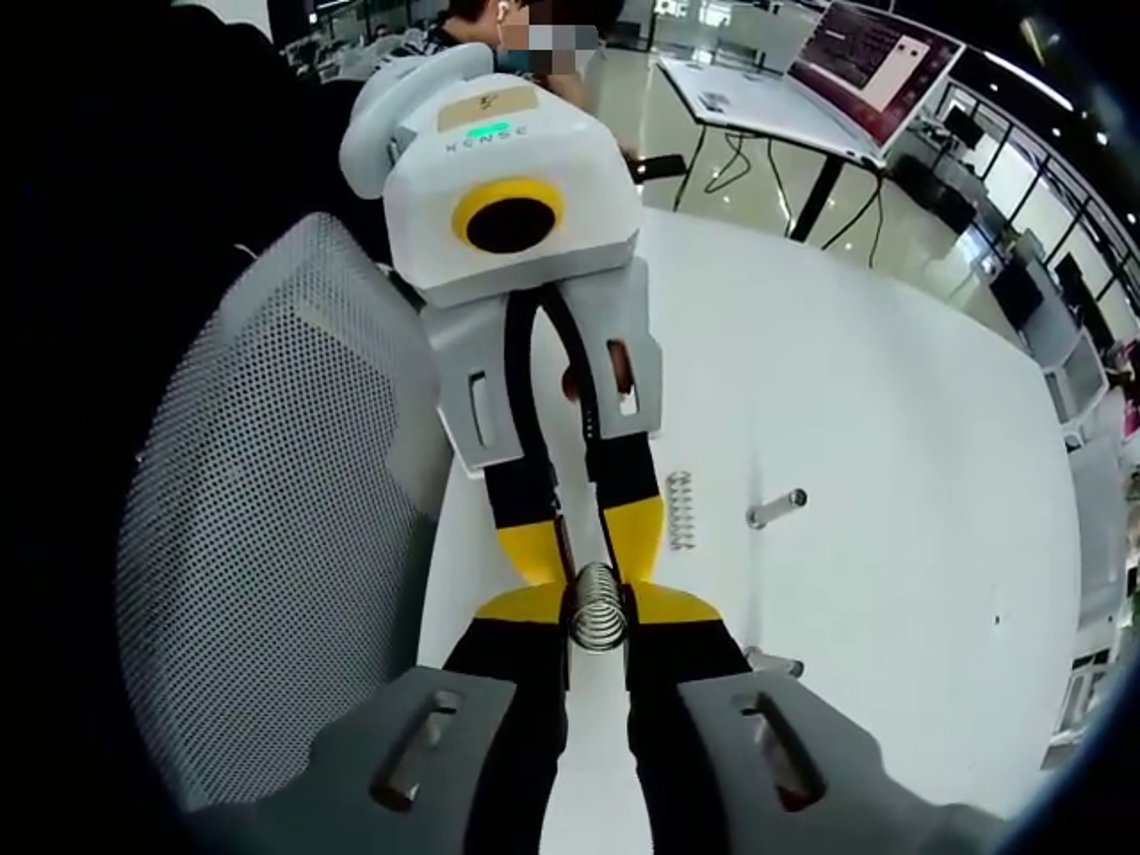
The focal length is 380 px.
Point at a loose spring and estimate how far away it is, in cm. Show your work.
Location: (679, 510)
Edge pixels: (678, 470), (682, 549)
Span in pixels = √((682 - 678)² + (549 - 470)²) = 79 px
Real span ≈ 5.3 cm
Depth = focal length × real span / span in pixels = 380 × 5.3 / 79 = 25.5 cm
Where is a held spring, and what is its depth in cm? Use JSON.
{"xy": [601, 608], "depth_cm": 10.7}
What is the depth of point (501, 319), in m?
0.127
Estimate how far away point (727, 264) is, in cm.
36.1
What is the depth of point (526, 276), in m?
0.115
